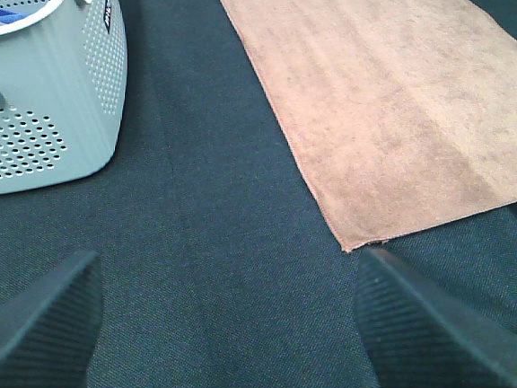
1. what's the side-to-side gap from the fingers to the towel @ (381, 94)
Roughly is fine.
182 millimetres right
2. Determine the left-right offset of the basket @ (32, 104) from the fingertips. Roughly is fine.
158 millimetres left
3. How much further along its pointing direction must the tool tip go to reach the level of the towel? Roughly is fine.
400 millimetres
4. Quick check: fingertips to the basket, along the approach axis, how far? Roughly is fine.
263 millimetres
